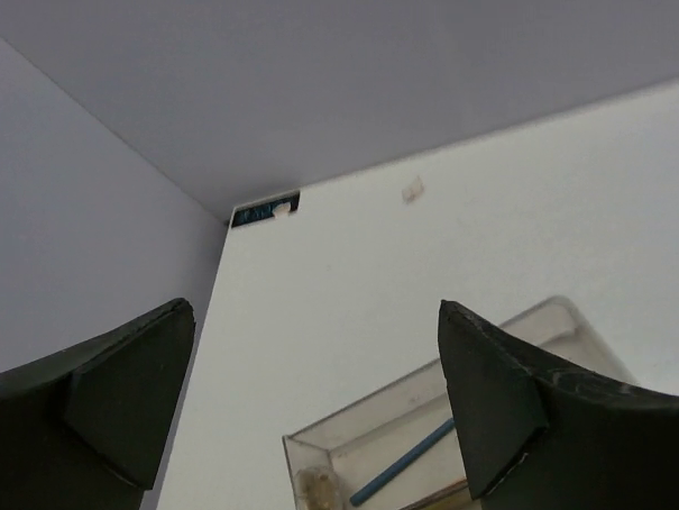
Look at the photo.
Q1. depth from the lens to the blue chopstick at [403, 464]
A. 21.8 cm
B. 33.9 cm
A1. B.

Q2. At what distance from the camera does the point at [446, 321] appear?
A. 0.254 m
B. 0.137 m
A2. B.

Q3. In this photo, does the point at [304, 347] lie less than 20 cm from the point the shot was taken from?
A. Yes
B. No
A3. B.

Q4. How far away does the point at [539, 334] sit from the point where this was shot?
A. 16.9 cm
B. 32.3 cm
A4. B.

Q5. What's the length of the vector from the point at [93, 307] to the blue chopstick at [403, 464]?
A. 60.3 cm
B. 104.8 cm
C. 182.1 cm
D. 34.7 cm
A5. D.

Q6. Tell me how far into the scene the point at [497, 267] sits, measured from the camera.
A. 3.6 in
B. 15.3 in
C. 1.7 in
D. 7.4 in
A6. B.

